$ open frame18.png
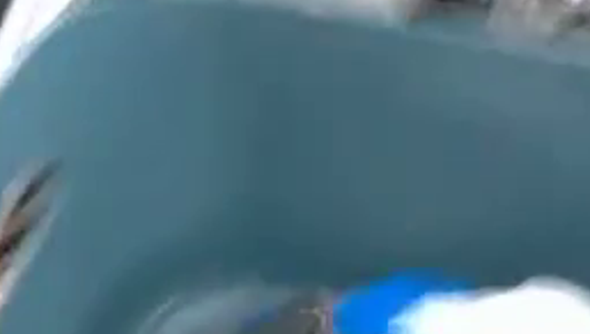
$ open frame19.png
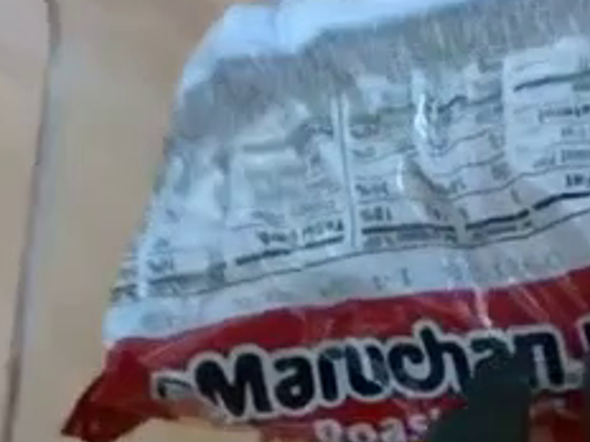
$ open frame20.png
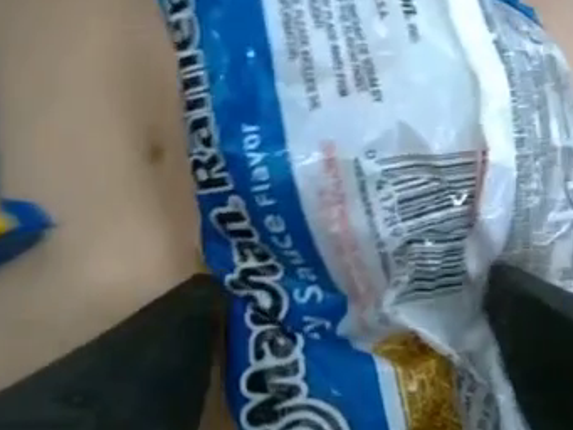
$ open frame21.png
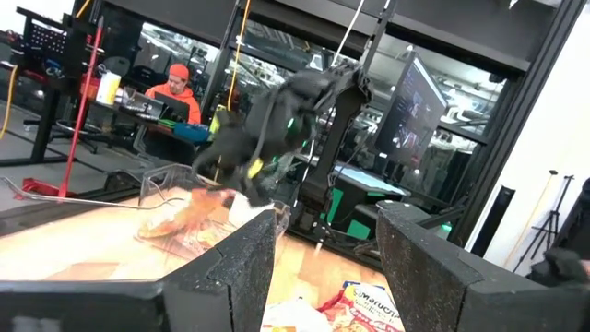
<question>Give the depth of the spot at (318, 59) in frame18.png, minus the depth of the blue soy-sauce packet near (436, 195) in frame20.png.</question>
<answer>137mm</answer>
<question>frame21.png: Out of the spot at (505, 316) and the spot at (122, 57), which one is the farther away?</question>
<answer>the spot at (122, 57)</answer>
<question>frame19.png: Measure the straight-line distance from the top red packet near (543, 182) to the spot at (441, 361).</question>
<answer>about 30mm</answer>
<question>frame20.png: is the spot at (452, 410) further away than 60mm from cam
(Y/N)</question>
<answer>Y</answer>
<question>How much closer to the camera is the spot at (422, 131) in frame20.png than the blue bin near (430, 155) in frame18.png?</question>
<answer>150mm</answer>
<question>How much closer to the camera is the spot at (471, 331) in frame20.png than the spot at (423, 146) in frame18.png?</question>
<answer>140mm</answer>
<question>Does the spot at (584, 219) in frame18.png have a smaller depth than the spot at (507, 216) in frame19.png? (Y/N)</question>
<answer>N</answer>
